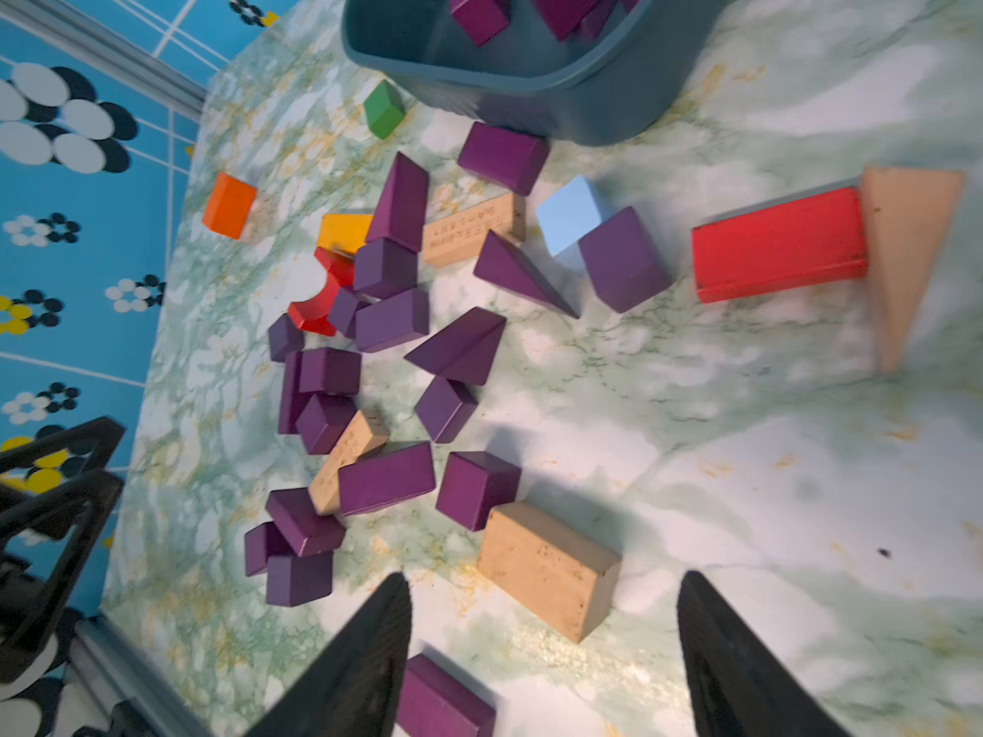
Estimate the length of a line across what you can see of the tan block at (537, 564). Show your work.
Real size ≈ 6.3 cm
Edge pixels: (484, 533), (611, 607)
Size in pixels = √((611 − 484)² + (607 − 533)²) = 147 px
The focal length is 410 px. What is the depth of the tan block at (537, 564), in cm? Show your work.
Depth = focal length × real size ÷ size in pixels = 410 × 6.3 ÷ 147 = 17.6 cm
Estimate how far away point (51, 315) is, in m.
0.52
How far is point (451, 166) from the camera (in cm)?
29.3
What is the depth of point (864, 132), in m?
0.17
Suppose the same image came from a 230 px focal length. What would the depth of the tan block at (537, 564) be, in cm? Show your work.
Depth = focal length × real size ÷ size in pixels = 230 × 6.3 ÷ 147 = 9.9 cm
